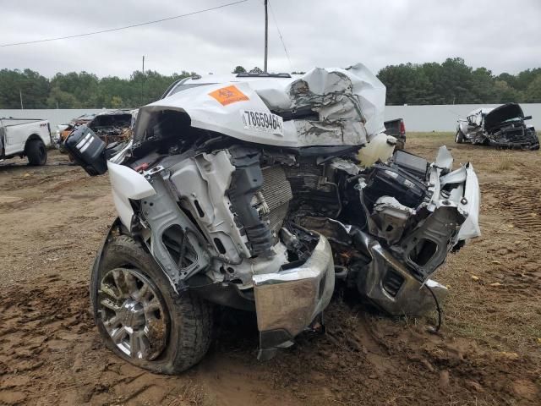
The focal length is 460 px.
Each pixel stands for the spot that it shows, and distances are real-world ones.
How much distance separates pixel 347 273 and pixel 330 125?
1.09 m

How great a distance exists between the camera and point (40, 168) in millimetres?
13594

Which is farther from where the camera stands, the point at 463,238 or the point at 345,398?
the point at 463,238

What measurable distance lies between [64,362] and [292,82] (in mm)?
2478

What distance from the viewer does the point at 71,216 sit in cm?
745

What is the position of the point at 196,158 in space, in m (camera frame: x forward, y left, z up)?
(2.58, 0.42, 0.25)

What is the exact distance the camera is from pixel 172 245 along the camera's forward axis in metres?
2.72

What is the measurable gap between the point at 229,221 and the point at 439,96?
212 ft

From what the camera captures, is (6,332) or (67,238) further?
(67,238)

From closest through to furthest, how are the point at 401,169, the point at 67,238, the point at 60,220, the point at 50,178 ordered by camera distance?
the point at 401,169 < the point at 67,238 < the point at 60,220 < the point at 50,178

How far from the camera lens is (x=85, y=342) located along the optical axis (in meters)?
3.29

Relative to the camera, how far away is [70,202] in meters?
8.69

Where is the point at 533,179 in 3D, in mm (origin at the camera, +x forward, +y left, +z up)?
(10211, -5882, 519)

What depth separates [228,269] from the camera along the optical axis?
261cm

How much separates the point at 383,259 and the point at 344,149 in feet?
2.78

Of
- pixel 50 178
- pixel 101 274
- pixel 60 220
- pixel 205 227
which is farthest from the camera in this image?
pixel 50 178

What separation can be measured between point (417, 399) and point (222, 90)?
7.04ft

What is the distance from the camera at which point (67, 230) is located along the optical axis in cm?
655

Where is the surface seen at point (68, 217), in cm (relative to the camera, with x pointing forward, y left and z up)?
(738, 326, -24)

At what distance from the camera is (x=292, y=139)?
2992 millimetres

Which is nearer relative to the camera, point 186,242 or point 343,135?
point 186,242

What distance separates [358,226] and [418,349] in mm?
982

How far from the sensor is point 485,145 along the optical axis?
16969mm
